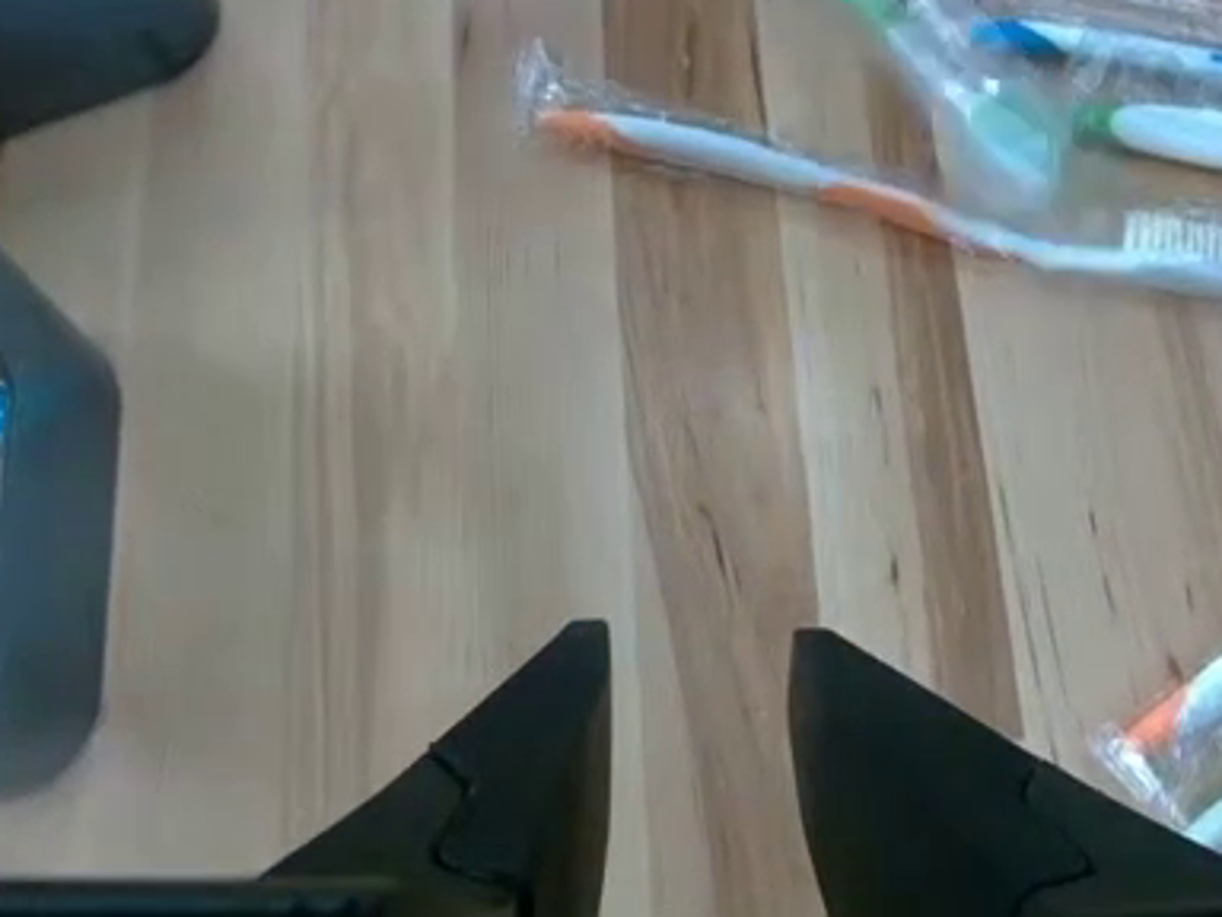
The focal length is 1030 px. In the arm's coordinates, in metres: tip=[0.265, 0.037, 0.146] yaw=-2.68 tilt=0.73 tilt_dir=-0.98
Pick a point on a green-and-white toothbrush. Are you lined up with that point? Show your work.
Green-and-white toothbrush: pixel (1220, 138)
Going straight down, the gripper lands at: (739, 813)
Offset right in the image ≈ 0.133 m
Offset up in the image ≈ 0.165 m
Image right, in the arm's axes = (cos(yaw), sin(yaw)) = (cos(-2.68), sin(-2.68)) = (-0.895, -0.445)
Image up, in the arm's axes = (-sin(yaw), cos(yaw)) = (0.445, -0.895)
Move = offset right * image right + offset up * image up = 0.133 * (-0.895, -0.445) + 0.165 * (0.445, -0.895) = (-0.046, -0.207) m
Goal = tip + move = (0.265, 0.037) + (-0.046, -0.207) = (0.219, -0.170) m
Distance to move = sqrt((-0.046)^2 + (-0.207)^2) = 0.212 m
Lined up (within 0.02 m)? 0.212 >= 0.02, so no
